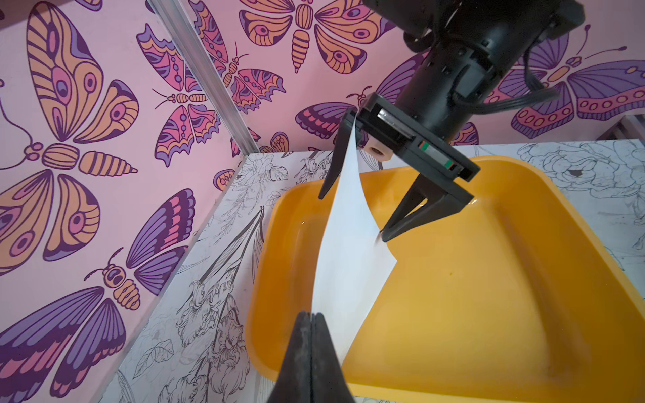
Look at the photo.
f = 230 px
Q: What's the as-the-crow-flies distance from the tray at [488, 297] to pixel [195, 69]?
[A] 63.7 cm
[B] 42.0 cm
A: A
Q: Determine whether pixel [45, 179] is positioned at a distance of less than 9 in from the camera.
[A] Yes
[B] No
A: B
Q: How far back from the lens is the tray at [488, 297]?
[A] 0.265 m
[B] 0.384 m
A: A
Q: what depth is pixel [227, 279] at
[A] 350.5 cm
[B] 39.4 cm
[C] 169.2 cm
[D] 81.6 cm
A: B
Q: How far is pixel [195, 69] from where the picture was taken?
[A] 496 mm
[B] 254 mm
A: A
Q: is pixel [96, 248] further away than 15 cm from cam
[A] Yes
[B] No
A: A
